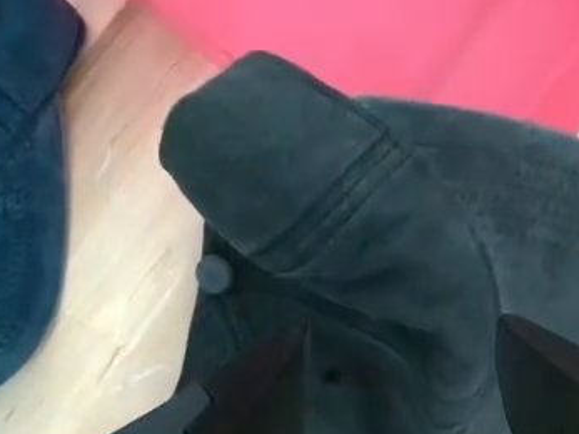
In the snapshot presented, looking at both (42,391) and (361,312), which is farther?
(42,391)

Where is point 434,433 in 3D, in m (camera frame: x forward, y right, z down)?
(0.192, 0.054, 0.081)

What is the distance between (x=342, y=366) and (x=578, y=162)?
0.12 m

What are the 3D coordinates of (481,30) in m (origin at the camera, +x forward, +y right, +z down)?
(0.270, 0.098, -0.095)

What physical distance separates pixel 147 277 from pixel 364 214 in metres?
0.13

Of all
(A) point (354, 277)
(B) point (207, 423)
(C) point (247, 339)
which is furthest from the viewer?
(C) point (247, 339)

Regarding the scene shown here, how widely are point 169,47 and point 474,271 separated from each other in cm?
18.0

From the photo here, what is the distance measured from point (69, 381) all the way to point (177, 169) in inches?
5.58

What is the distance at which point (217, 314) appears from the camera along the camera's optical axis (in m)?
0.26

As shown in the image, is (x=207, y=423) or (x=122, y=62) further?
(x=122, y=62)

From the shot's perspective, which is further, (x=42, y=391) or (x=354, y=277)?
(x=42, y=391)

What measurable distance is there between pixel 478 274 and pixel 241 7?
0.573ft

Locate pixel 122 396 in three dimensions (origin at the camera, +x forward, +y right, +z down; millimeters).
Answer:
(263, -78, 86)

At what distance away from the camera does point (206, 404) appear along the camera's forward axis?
2.69 inches

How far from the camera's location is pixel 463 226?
18.5cm

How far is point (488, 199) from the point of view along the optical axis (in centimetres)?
19.4

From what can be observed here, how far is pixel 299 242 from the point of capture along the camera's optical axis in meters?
0.18

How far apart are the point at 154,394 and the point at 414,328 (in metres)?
0.14

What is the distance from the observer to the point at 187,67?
271 millimetres

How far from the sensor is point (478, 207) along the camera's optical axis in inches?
7.58

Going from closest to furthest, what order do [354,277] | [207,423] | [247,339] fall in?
[207,423], [354,277], [247,339]

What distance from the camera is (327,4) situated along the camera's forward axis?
0.27m

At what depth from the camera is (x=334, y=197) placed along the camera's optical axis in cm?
17.1
